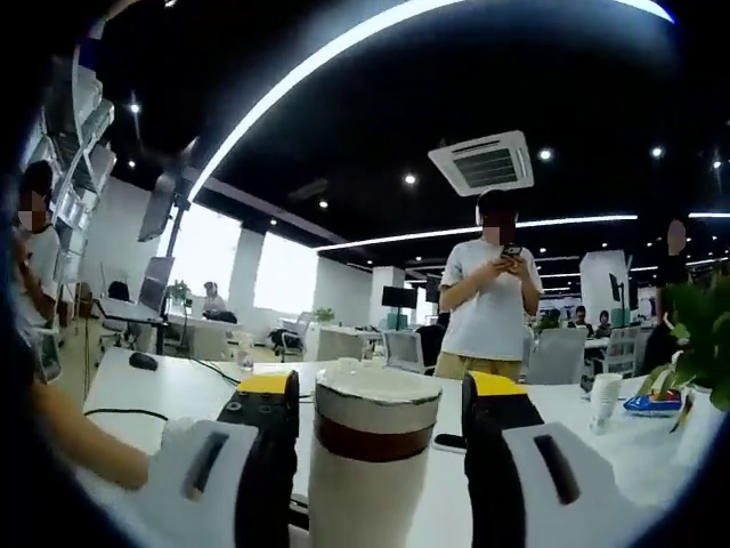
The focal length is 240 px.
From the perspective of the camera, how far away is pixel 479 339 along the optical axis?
3.369 ft

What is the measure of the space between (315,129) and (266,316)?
3391mm

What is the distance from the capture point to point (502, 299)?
1.03 meters

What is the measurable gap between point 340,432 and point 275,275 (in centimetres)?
493.5

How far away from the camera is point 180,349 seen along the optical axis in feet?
5.70

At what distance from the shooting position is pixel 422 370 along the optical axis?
199.5 centimetres

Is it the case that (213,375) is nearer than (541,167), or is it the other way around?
(213,375)

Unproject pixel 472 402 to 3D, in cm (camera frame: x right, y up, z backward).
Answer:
(3.9, -5.5, -8.1)

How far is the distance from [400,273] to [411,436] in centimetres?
588.2

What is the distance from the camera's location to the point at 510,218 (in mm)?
1088

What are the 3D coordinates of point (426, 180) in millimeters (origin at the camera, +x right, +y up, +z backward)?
(684, 1182, -3115)

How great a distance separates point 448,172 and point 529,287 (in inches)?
70.93

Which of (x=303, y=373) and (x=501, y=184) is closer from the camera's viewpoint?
(x=303, y=373)

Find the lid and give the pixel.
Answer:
(375,384)

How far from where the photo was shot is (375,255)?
5858 millimetres

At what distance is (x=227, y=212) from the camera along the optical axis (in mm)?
3887

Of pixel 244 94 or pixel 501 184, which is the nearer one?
pixel 244 94

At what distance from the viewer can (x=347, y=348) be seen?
138.04 inches
